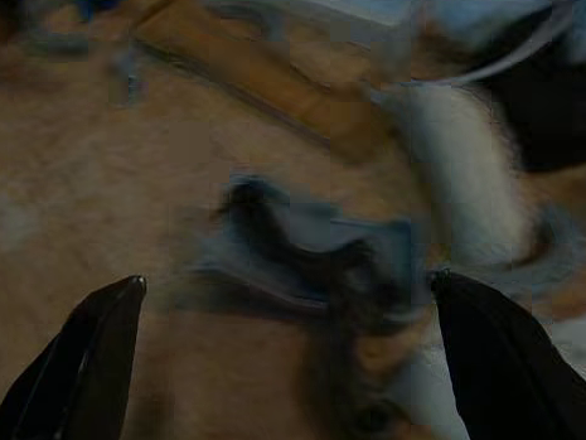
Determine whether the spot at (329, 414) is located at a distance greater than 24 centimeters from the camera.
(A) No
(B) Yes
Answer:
(A)
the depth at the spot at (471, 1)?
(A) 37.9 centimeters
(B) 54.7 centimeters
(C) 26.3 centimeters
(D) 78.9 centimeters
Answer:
(C)
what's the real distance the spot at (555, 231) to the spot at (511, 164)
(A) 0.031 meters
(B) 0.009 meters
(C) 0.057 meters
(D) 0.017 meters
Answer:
(A)
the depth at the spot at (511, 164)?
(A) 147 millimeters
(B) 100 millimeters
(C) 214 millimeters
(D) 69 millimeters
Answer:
(C)
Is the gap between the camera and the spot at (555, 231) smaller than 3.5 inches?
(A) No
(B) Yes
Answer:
(A)
